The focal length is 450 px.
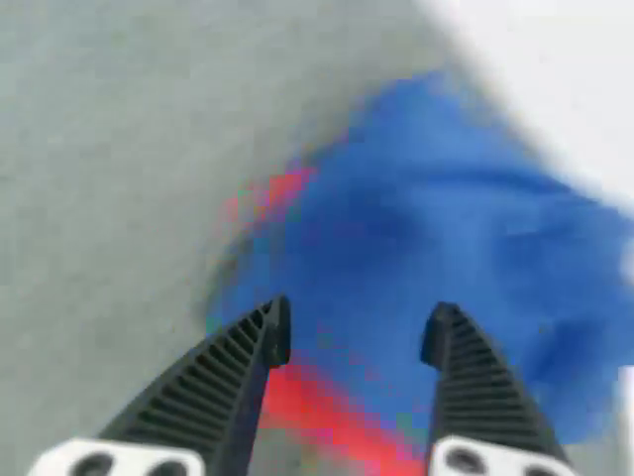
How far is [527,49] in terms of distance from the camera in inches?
15.90

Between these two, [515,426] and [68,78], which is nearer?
[515,426]

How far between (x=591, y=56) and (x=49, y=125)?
463 mm

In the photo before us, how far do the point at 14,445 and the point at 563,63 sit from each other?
50.7 cm

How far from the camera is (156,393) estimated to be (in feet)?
0.294

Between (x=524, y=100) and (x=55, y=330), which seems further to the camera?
(x=524, y=100)

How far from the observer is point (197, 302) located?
0.300 metres

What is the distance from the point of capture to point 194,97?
1.142 feet

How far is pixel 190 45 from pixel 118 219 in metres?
0.155

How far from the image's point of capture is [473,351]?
0.110 metres

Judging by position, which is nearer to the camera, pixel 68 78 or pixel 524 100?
pixel 68 78

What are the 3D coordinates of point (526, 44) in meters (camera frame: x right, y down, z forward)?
(0.182, -0.176, 0.406)

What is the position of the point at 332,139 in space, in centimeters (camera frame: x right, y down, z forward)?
(0.5, -7.7, 34.7)

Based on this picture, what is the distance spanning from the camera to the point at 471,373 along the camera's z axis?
101 mm

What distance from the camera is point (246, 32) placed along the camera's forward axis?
370 mm

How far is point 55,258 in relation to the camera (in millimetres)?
296

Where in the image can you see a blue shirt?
(466,227)

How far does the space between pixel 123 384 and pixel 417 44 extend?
351 millimetres
